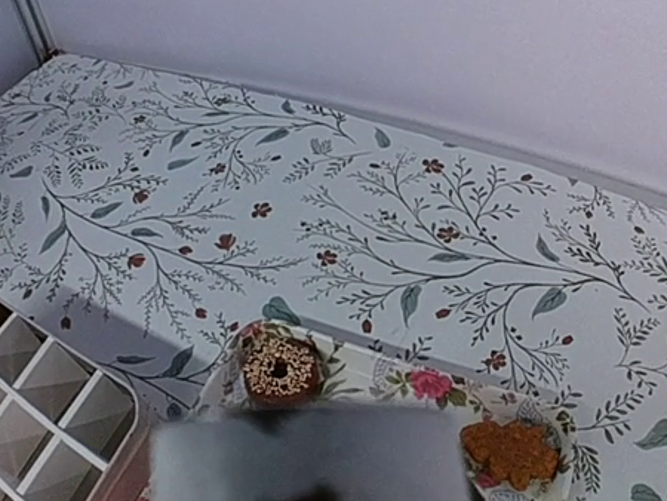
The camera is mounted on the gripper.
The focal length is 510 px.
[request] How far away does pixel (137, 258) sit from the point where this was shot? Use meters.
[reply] 0.378 meters.
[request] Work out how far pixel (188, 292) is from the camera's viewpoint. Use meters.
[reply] 0.353 meters.
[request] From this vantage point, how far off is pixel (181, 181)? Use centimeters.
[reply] 43.0 centimeters.
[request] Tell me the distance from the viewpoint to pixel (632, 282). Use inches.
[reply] 12.5 inches.
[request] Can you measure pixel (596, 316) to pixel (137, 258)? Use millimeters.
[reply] 339 millimeters.
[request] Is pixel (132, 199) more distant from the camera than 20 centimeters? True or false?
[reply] True.
